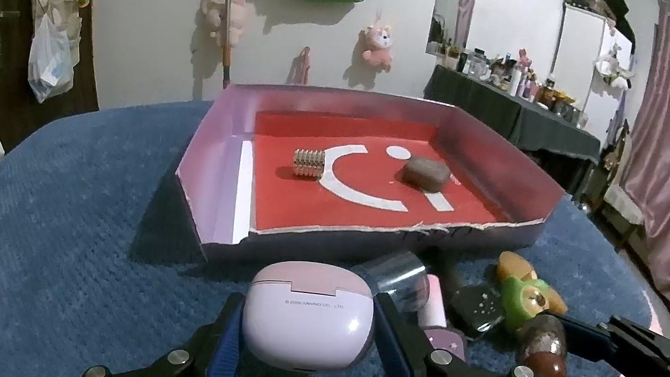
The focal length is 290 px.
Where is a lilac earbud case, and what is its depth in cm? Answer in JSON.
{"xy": [305, 326], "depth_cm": 9.8}
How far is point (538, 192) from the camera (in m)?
0.23
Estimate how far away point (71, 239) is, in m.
0.19
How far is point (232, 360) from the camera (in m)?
0.09
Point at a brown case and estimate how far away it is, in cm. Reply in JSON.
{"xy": [424, 172], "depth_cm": 28.7}
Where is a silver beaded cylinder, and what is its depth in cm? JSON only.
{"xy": [309, 163], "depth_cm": 27.4}
